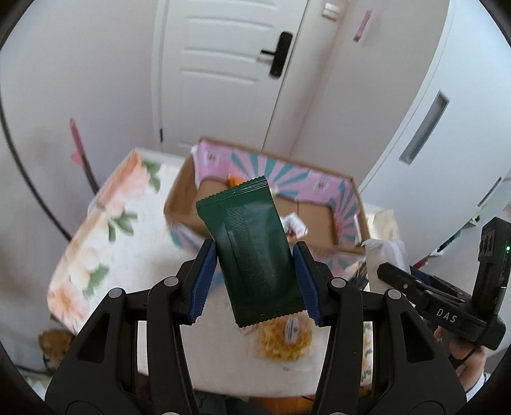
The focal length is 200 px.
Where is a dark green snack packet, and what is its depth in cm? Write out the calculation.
Location: (252, 255)
Endpoints: (220, 264), (287, 241)
Apparent size = √((287 − 220)² + (264 − 241)²) = 71 px
True size ≈ 4.4 cm
Distance = focal length × true size / apparent size = 200 × 4.4 / 71 = 12.4 cm
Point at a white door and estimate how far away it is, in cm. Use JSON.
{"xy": [223, 63], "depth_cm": 90.9}
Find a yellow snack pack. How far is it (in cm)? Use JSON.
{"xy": [284, 338], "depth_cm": 21.7}
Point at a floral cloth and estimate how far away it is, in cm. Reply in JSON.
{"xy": [128, 230], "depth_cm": 30.0}
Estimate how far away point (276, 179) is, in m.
0.39
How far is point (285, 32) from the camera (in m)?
0.74
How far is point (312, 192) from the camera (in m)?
0.40
